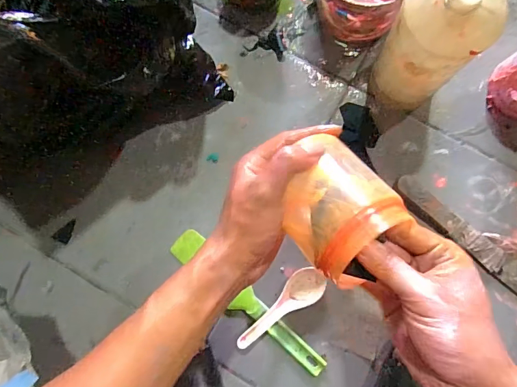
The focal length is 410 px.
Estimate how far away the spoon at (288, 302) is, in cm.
50.4
